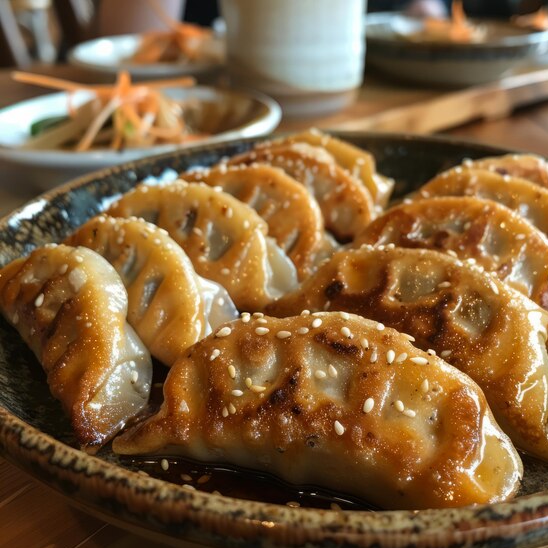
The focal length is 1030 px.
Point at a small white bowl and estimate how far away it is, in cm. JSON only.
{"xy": [125, 50], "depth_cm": 84.7}
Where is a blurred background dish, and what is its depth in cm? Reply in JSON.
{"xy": [449, 56], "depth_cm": 75.6}
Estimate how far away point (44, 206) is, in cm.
50.4
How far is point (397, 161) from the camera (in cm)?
58.0
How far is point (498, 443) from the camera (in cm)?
40.6
